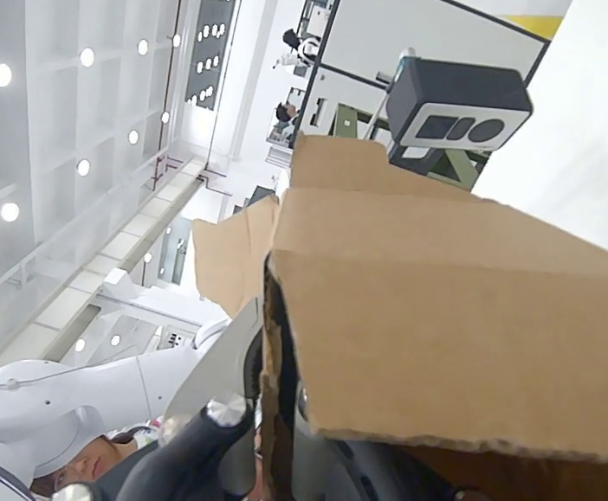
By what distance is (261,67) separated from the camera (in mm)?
5807

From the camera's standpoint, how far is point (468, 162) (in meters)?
0.910

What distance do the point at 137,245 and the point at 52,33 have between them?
8.980 feet

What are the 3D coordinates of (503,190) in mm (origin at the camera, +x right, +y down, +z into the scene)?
(229, -71, 480)

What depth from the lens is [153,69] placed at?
6153 millimetres

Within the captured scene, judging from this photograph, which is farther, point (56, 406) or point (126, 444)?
point (126, 444)

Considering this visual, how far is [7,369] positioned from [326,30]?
57.03 inches

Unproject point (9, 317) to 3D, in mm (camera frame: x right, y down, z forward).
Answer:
(-3559, 782, 4693)

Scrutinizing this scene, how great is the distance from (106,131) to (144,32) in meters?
1.455

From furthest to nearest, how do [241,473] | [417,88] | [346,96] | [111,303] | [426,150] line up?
1. [111,303]
2. [346,96]
3. [426,150]
4. [417,88]
5. [241,473]

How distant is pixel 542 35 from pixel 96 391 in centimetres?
159.9

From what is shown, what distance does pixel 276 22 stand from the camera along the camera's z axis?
5520 mm

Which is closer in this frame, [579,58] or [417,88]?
[417,88]

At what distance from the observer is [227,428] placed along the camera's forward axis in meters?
0.076

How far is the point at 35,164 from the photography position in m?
4.633

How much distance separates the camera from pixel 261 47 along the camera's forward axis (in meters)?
5.715

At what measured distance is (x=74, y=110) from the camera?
4.932 meters

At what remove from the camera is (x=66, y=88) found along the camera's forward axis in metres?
4.740

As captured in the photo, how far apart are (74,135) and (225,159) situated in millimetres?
2111

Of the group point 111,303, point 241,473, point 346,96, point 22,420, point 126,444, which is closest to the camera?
point 241,473

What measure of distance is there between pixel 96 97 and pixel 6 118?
48.65 inches

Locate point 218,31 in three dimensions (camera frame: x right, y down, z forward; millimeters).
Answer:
(-1235, -3156, 6039)
